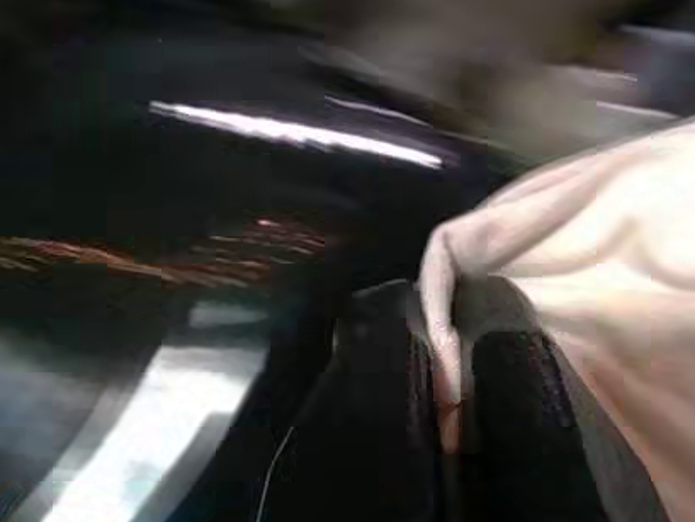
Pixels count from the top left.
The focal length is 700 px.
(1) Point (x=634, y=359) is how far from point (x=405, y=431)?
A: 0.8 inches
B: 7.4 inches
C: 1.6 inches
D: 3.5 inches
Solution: C
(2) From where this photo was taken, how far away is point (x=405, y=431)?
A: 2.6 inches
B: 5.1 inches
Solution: A
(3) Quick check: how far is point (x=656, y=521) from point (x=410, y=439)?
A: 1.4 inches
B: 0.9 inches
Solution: B
